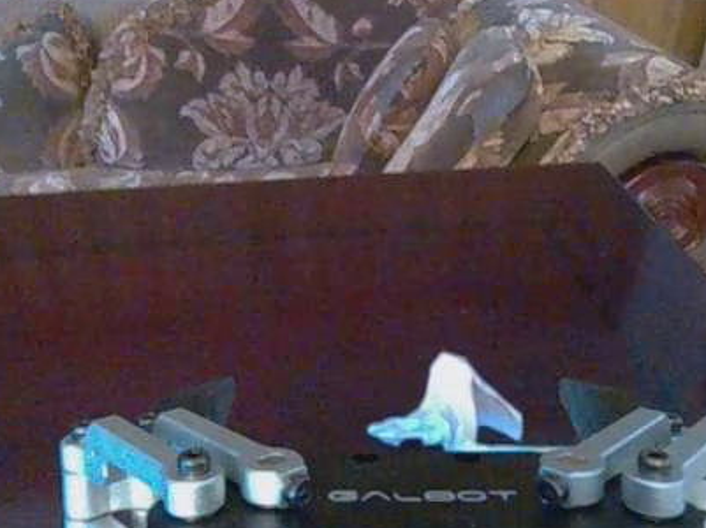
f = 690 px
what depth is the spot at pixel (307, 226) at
about 40.8 cm
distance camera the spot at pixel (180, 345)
about 32.1 cm
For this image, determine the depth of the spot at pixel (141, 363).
about 31.2 cm
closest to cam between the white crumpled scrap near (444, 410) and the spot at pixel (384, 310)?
the white crumpled scrap near (444, 410)
